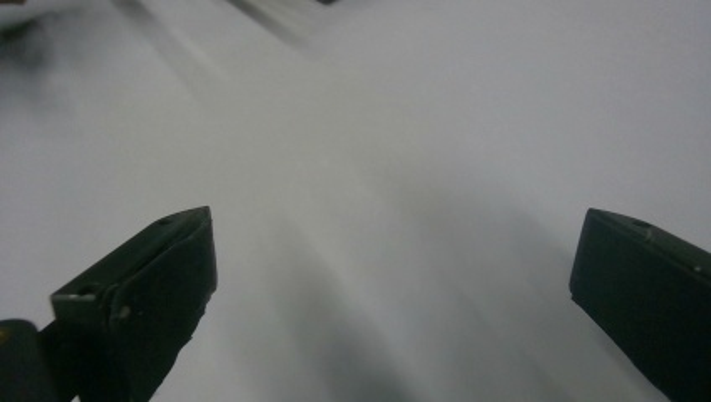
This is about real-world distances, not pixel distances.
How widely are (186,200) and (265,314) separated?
0.076 metres

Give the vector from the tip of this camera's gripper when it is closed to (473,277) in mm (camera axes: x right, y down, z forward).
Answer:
(36, 22, 25)

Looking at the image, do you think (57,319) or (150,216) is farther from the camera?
(150,216)

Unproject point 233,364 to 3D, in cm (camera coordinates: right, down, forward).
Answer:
(-4.4, 6.0, 13.2)

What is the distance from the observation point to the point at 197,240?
3.17 inches

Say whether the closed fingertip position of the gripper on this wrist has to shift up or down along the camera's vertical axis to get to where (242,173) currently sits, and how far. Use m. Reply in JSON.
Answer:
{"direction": "up", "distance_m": 0.020}

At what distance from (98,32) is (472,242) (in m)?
0.333

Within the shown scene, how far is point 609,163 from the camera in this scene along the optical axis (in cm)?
15.6

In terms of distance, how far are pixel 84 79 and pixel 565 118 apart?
1.008 feet

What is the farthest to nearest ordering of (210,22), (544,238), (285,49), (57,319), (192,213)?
(210,22) → (285,49) → (544,238) → (192,213) → (57,319)

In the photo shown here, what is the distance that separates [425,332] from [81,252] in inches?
6.35

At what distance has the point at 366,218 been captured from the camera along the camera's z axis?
15.8 cm

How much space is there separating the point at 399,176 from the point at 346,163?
0.090ft

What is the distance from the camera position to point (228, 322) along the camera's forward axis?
141 mm

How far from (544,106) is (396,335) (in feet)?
0.438

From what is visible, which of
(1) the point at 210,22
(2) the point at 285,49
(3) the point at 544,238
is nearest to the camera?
(3) the point at 544,238

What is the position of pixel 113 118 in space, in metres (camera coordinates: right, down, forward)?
(-0.151, -0.052, 0.226)

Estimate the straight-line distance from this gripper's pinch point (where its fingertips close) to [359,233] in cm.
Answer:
4.4

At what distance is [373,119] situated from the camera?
19.2 centimetres

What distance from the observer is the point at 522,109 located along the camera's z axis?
0.181 m

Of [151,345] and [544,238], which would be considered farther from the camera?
[544,238]

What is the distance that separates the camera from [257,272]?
0.497ft

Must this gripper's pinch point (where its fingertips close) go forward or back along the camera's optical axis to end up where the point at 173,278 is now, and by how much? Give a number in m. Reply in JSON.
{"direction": "back", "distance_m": 0.041}

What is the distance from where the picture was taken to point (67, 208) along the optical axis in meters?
0.188

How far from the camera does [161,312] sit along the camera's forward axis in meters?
0.068

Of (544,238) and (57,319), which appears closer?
(57,319)

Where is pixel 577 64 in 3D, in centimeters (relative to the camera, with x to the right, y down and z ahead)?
(11.9, -7.3, 19.3)
